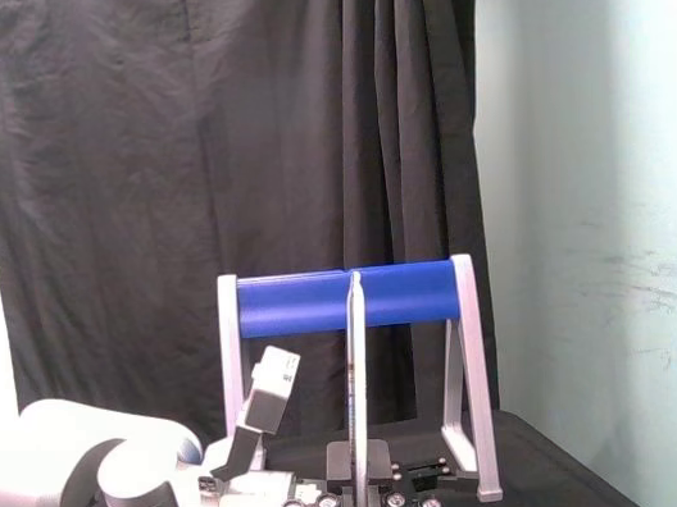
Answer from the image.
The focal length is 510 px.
<question>What's the depth to pixel [55, 191] (meters)? Just the number.</question>
<answer>1.34</answer>
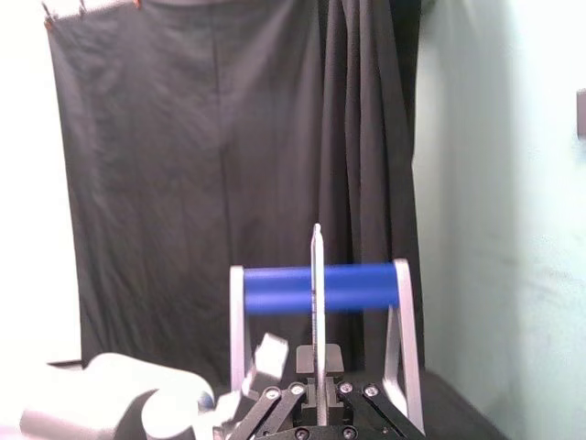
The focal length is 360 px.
<question>What's the depth to pixel [216, 269] (meters)? Just the number.</question>
<answer>1.33</answer>
